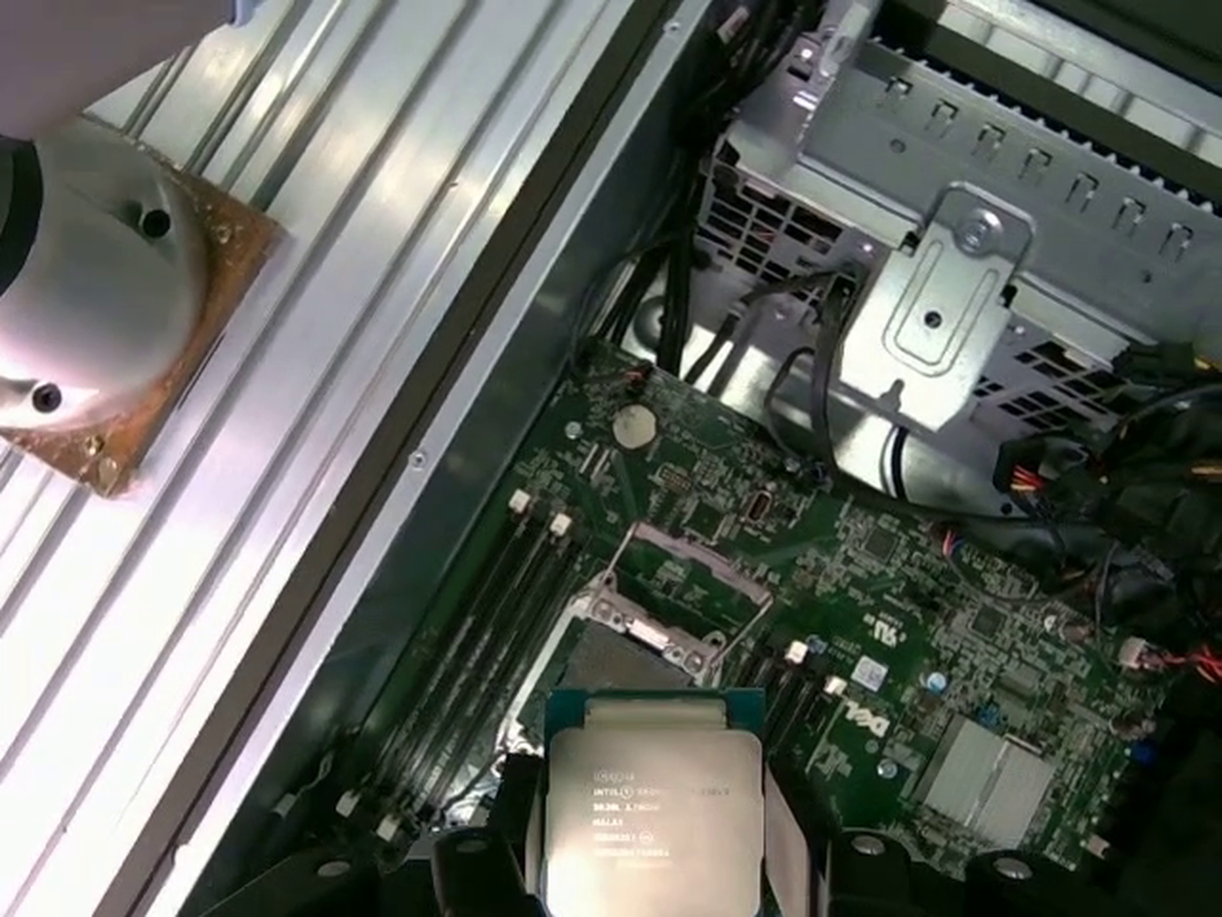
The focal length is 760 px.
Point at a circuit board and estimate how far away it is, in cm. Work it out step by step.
Pixel: (927, 660)
Edges: (494, 497), (1111, 782)
Size in the image = sqrt((1111 - 494)^2 + (782 - 497)^2) = 680 px
Actual size ≈ 30.0 cm
Distance = focal length * actual size / size in the image = 760 * 30.0 / 680 = 33.5 cm
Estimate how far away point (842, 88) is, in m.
0.275
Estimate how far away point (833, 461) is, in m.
0.312
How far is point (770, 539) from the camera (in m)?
0.342
